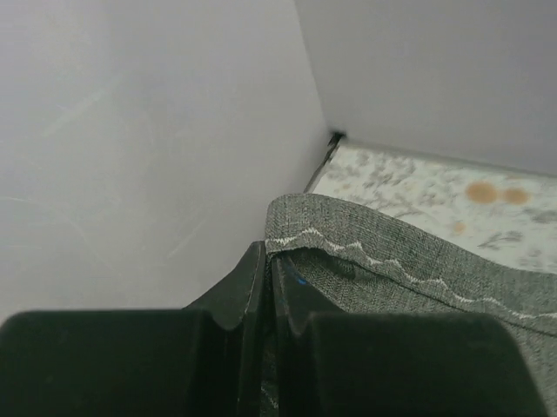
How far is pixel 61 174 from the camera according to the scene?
0.935 feet

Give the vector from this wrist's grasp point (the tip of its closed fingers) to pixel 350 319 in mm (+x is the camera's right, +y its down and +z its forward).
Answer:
(9, -8, -116)

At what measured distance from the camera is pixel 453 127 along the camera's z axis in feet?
1.631

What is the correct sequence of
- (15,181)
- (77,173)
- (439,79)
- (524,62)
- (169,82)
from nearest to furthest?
1. (15,181)
2. (77,173)
3. (169,82)
4. (524,62)
5. (439,79)

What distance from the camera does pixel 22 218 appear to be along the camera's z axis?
0.270 m

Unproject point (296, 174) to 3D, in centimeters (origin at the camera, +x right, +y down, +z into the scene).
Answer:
(4.2, -6.4, 58.1)

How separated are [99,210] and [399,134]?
0.460 m

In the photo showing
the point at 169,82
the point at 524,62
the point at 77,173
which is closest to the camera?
the point at 77,173

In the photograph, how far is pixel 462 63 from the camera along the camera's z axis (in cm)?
42.2

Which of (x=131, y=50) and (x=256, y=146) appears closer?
(x=131, y=50)

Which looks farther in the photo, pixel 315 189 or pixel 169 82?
pixel 315 189

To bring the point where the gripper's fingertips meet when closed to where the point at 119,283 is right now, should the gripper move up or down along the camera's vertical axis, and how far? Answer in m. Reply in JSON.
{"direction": "down", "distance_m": 0.058}

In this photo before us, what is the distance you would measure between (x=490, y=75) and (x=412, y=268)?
1.157 feet

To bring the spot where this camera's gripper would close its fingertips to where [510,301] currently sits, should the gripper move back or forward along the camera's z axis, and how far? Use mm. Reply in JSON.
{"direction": "forward", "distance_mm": 67}

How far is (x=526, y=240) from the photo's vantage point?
1.449 feet

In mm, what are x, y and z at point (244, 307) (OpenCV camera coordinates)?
(-7, 23, 81)

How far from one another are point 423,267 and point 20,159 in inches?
11.66

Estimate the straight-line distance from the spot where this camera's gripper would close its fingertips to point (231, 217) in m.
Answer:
0.329

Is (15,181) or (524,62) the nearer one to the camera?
(15,181)

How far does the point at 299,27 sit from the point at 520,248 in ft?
1.402

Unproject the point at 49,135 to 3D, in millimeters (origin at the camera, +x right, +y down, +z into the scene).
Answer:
(-178, -61, 270)

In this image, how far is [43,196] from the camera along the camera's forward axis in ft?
0.913

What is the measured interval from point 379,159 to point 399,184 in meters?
0.069

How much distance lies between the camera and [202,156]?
0.403 m

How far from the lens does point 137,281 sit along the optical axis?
1.226 feet

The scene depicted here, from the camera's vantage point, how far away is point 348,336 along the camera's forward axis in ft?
0.104

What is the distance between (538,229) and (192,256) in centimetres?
45.4
